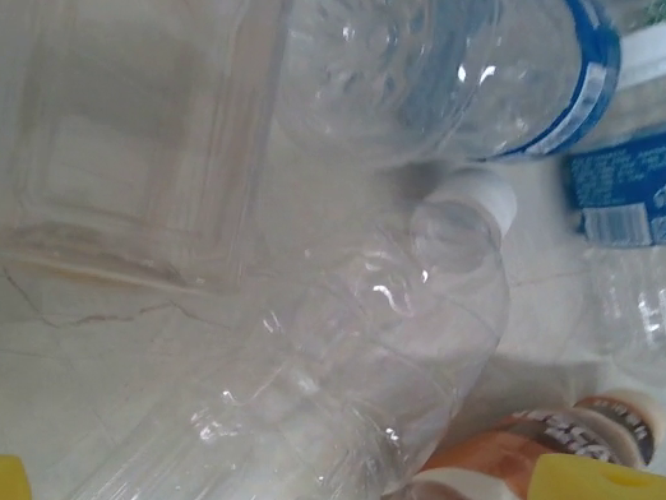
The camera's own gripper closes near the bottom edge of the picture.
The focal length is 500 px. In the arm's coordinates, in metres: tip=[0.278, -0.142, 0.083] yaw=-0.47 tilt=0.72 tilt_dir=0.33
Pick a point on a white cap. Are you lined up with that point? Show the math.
White cap: pixel (488, 199)
Spot straight below the gripper: (162, 417)
Error right in the image ≈ 0.113 m
Error up in the image ≈ 0.072 m
Image right, in the arm's axes = (cos(yaw), sin(yaw)) = (cos(-0.47), sin(-0.47)) = (0.892, -0.453)
Image up, in the arm's axes = (-sin(yaw), cos(yaw)) = (0.453, 0.892)
Move = error right × image right + error up × image up = 0.113 × (0.892, -0.453) + 0.072 × (0.453, 0.892) = (0.133, 0.013) m
Target = tip + move = (0.278, -0.142) + (0.133, 0.013) = (0.411, -0.129) m
Length of the move = √(0.133² + 0.013²) = 0.134 m
Lined up (within 0.02 m)? 0.134 ≥ 0.02, so no
